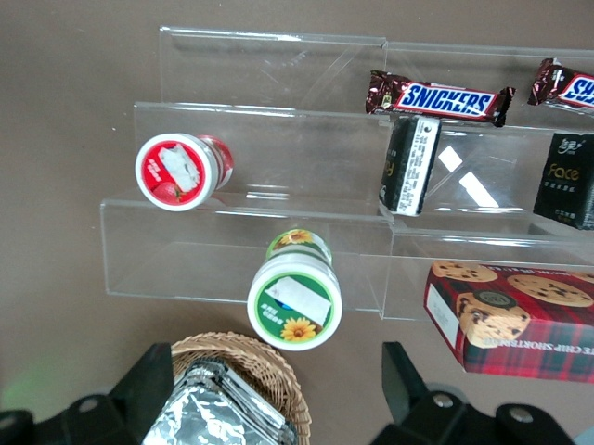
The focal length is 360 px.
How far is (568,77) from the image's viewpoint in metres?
0.342

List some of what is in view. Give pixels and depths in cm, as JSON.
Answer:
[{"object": "red-lidded canister", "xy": [177, 171], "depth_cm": 24.9}, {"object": "green gum", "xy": [295, 297], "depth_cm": 20.2}]

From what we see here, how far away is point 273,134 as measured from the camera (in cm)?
40.6

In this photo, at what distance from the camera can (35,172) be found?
425 millimetres

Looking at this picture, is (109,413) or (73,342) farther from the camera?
(73,342)

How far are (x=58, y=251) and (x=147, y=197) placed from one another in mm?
281

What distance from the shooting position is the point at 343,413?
19.37 inches

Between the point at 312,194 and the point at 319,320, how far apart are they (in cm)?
23.3

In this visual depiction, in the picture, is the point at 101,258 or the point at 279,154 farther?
the point at 101,258

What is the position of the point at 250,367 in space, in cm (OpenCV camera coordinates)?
(-6.6, 18.8, 46.3)

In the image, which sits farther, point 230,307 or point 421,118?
point 230,307

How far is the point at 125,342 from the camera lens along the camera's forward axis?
0.475 m

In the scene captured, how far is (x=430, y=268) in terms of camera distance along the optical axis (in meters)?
0.281

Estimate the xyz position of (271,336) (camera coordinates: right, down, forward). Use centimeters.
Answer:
(-1.7, 6.7, 20.9)

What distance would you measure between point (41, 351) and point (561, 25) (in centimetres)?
74.5

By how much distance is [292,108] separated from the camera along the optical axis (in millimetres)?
400

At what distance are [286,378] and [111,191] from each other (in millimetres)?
302

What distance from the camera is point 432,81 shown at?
15.39 inches
